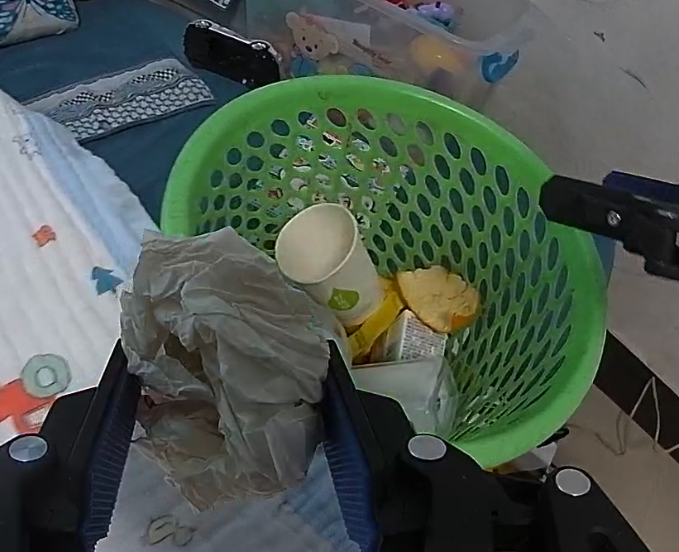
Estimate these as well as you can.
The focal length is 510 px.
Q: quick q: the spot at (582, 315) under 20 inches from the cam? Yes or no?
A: Yes
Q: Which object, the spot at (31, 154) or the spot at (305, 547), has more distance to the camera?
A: The spot at (31, 154)
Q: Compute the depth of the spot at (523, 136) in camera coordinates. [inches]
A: Approximately 34.9 inches
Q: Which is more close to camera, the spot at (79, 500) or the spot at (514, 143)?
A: The spot at (79, 500)
